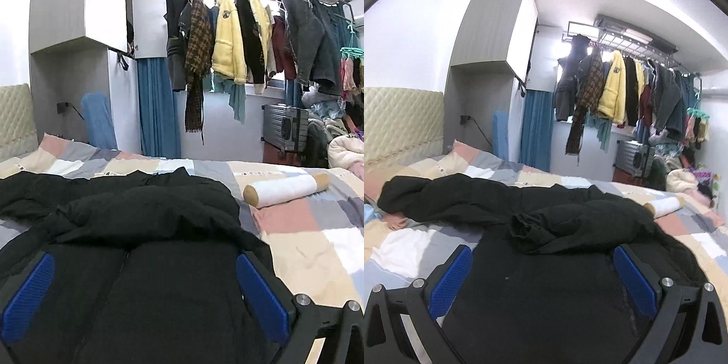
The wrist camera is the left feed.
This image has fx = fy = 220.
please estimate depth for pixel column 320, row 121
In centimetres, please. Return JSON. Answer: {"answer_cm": 170.2}
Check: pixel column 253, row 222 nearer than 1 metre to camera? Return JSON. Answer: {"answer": true}
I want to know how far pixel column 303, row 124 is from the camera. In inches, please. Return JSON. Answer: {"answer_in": 66.5}
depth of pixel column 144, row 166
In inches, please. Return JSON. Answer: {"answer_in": 37.4}
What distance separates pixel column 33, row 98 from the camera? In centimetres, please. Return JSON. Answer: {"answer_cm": 113.2}
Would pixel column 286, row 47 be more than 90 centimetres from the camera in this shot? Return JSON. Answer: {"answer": true}
